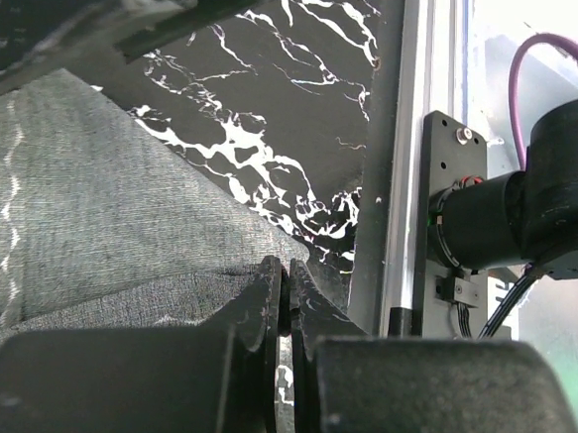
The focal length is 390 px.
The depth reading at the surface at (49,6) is 8.3 cm.
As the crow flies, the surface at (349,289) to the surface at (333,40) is 18.9 cm.
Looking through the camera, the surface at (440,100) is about 34.2 cm away.
